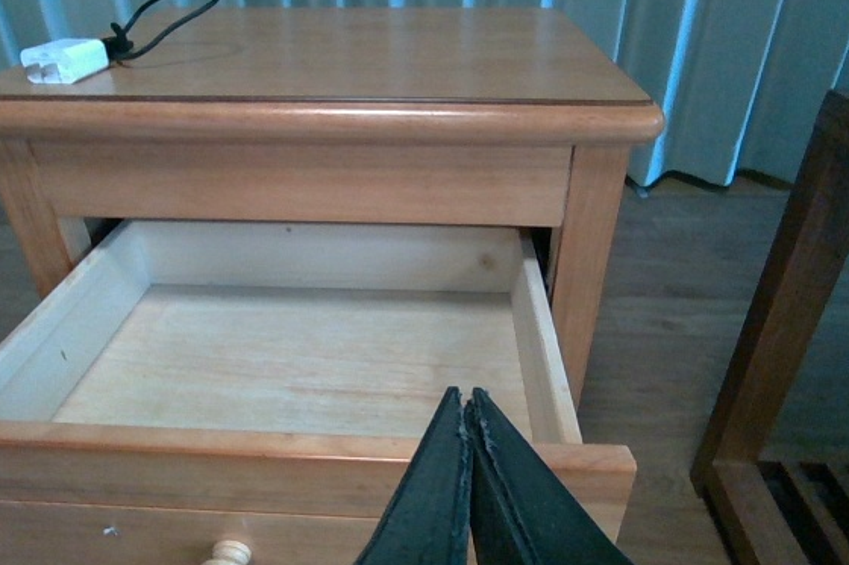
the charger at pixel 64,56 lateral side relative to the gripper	Left.
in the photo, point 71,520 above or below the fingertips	Below.
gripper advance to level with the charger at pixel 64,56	36 cm.
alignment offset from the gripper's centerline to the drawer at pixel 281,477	Left by 6 cm, down by 15 cm.
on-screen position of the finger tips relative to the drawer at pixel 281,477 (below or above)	Above.
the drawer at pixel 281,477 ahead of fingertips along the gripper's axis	11 cm.
